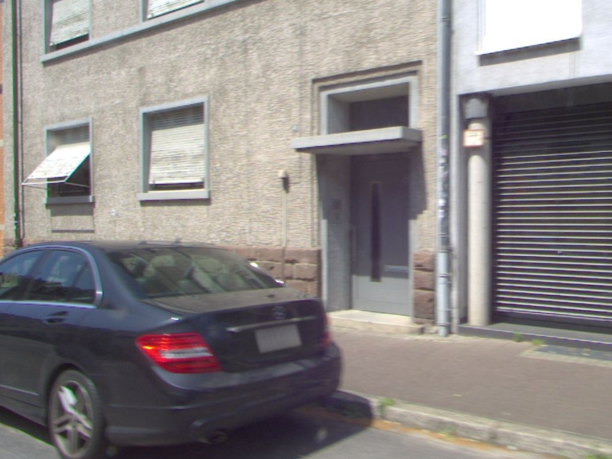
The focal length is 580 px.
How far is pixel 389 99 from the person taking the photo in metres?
8.09

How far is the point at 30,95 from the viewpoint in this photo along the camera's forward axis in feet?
47.5

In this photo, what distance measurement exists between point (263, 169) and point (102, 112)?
4787 mm

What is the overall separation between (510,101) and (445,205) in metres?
1.44

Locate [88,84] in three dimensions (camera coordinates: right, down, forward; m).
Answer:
(-4.35, -2.85, 12.77)

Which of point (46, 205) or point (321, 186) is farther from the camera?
point (46, 205)

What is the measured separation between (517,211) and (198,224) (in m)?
5.68

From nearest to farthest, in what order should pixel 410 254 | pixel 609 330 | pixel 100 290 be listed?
pixel 100 290 < pixel 609 330 < pixel 410 254

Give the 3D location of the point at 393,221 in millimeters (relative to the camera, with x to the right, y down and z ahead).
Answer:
(1242, -111, 8091)

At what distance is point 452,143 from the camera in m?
6.87

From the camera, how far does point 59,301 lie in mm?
4446

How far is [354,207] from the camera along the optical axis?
8.53 meters

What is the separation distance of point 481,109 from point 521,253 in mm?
1770

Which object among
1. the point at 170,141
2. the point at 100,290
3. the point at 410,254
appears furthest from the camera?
the point at 170,141

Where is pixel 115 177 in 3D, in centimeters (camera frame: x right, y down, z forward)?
(-363, -98, 1210)

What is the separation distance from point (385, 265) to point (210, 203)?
11.4ft

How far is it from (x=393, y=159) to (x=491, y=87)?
6.40 ft

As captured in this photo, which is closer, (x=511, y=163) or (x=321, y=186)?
(x=511, y=163)

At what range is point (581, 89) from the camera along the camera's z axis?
6.04m

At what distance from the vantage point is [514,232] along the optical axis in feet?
22.4

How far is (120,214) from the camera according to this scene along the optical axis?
1196 cm

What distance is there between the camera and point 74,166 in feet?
41.2

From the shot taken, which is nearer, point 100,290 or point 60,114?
point 100,290
